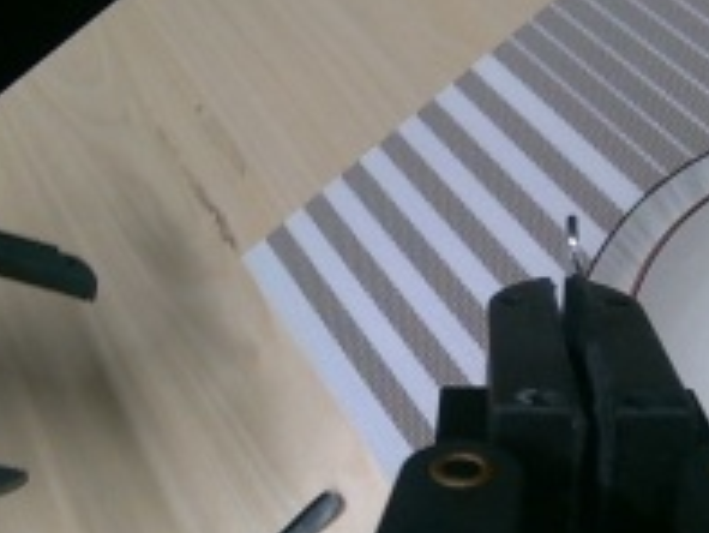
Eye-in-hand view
Question: From the camera, how far is the surface at column 246, row 12?
Answer: approx. 17.6 inches

Question: I need to know if the surface at column 59, row 333 is closer than 8.2 inches to the camera. True or false?
Answer: false

Question: So how far away from us is the surface at column 682, row 365 in this picture?
Answer: approx. 8.6 inches

Question: From this vantage point, how far off is the surface at column 26, row 426?
Answer: approx. 15.3 inches

Question: how far away is the surface at column 217, row 304 from the camera in this shot
Answer: approx. 14.6 inches

Question: From where this photo was taken, how far away is the surface at column 304, row 397?
Answer: approx. 13.1 inches

